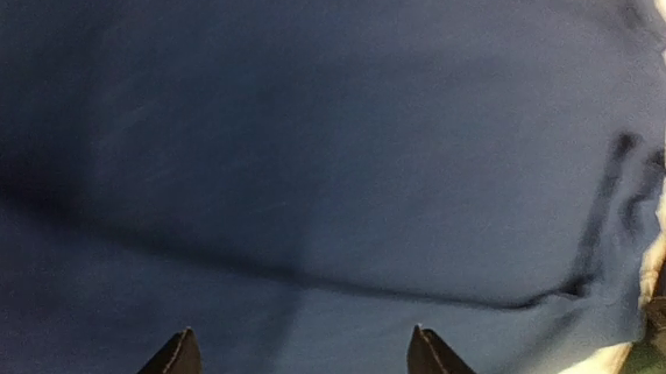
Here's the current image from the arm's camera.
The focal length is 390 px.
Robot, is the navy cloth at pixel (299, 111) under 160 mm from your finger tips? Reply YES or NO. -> YES
